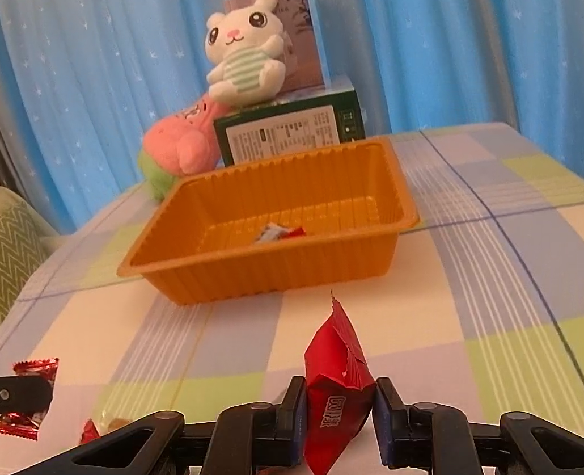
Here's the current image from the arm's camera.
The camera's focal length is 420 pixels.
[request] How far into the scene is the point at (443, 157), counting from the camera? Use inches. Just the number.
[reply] 23.9
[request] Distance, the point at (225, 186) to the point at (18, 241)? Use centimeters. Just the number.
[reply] 102.6
